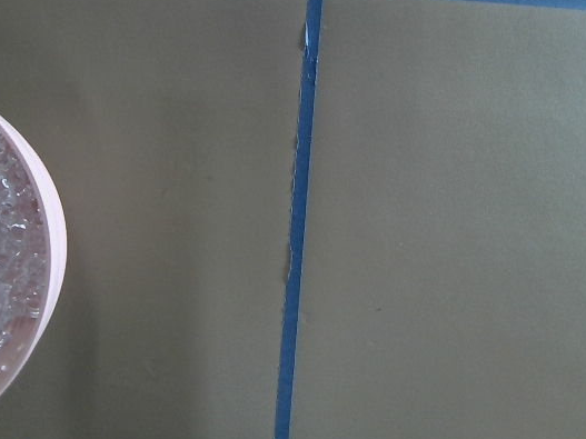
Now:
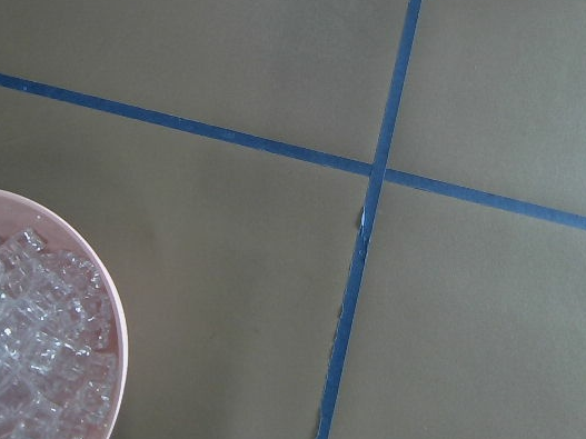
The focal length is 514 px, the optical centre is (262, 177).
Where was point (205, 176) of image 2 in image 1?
[121, 20]
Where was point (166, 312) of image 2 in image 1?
[109, 176]
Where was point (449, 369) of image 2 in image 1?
[419, 181]
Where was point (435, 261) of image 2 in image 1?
[392, 71]
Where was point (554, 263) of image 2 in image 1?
[523, 51]
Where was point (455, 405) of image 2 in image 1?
[429, 216]
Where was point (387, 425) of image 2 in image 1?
[361, 247]
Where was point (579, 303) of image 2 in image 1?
[553, 89]
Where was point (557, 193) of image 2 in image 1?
out of view
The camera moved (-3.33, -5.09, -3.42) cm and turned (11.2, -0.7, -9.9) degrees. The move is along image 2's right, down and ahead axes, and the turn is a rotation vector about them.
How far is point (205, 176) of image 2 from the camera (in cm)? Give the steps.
Same point in image 1: (121, 20)
Lens distortion: small
With the camera's turn undone = (121, 20) rotated by (-11.2, 0.7, 9.9) degrees = (153, 105)
Parallax in y = 105 − 176 = -71 px
Pixels from centre = 105 − 177 = -72 px
Depth = (focal length × move down − pixels from centre × move ahead) ÷ parallax = (514 × (-5.09) − (-72) × (-3.42)) ÷ (-71) = (-2616.26 − 246.24) ÷ (-71) = -2862.5 ÷ (-71) = 40.3 cm
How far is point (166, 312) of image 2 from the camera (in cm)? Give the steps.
Same point in image 1: (109, 176)
Lens distortion: small
With the camera's turn undone = (109, 176) rotated by (-11.2, 0.7, 9.9) degrees = (107, 251)
Parallax in y = 251 − 312 = -61 px
Pixels from centre = 251 − 177 = 74 px
Depth = (focal length × move down − pixels from centre × move ahead) ÷ parallax = (514 × (-5.09) − 74 × (-3.42)) ÷ (-61) = (-2616.26 − (-253.08)) ÷ (-61) = -2363.18 ÷ (-61) = 38.7 cm
